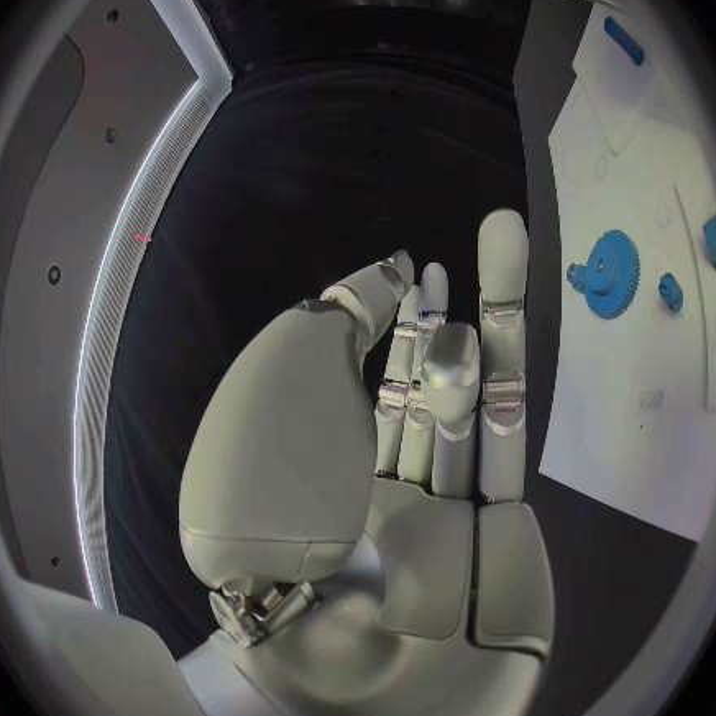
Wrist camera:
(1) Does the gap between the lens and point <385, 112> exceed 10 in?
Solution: yes
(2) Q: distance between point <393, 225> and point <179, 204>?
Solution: about 43.1 in
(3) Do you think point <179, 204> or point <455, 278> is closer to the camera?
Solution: point <455, 278>
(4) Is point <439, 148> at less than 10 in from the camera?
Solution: no
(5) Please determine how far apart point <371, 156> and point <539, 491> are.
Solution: about 29.8 in
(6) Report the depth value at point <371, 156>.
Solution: about 23.1 in
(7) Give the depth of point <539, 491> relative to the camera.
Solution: about 6.8 in
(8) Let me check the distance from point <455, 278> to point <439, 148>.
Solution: about 14.5 in
